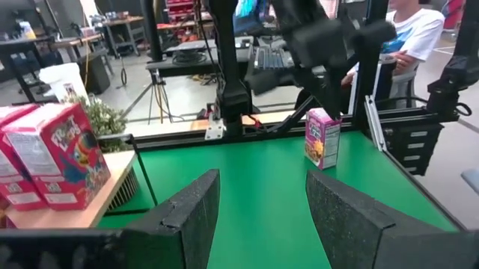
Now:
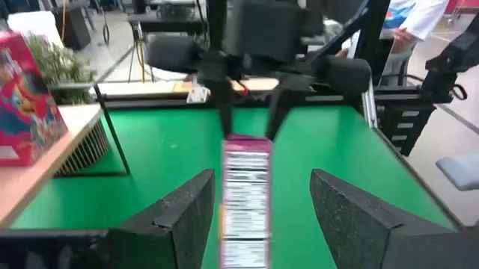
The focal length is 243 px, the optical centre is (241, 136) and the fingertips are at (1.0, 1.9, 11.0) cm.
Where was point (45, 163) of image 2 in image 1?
[96, 204]
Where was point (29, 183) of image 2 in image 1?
[86, 222]
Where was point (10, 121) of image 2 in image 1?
[72, 172]
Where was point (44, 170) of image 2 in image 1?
[97, 210]
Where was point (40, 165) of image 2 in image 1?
[92, 206]
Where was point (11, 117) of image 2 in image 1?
[73, 169]
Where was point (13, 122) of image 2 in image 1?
[74, 173]
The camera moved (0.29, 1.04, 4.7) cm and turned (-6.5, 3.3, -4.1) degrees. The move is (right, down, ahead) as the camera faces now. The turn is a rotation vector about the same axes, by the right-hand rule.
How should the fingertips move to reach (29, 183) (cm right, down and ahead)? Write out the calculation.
Match in image 1: (86, 222)
Lens distortion: small
Without the rotation = (86, 222) rotated by (6.5, -3.3, 4.1) degrees = (66, 183)
Shift in x = 66 - 29 = 37 px
Pixels from centre = 66 - 241 = -175 px
Depth = (focal length * move right - pixels from centre * move ahead) / shift = (243 * 0.29 - (-175) * 4.7) / 37 = (70.47 - (-822.5)) / 37 = 892.97 / 37 = 24.1 cm
Right of the camera ~ -21.3 cm
Down from the camera ~ 4.7 cm
From the fingertips = (right, down, depth) - fingertips = (-21.3, 4.7, 24.1) - (1.0, 1.9, 11.0) = (-22.3, 2.8, 13.1) cm
Between the fingers? no
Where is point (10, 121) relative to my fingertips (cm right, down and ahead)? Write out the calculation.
Match in image 1: (72, 172)
Lens distortion: small
Without the rotation = (72, 172) rotated by (6.5, -3.3, 4.1) degrees = (51, 132)
Shift in x = 51 - 10 = 41 px
Pixels from centre = 51 - 241 = -190 px
Depth = (focal length * move right - pixels from centre * move ahead) / shift = (243 * 0.29 - (-190) * 4.7) / 41 = (70.47 - (-893)) / 41 = 963.47 / 41 = 23.5 cm
Right of the camera ~ -22.6 cm
Down from the camera ~ -1.5 cm
From the fingertips = (right, down, depth) - fingertips = (-22.6, -1.5, 23.5) - (1.0, 1.9, 11.0) = (-23.6, -3.4, 12.5) cm
Between the fingers? no
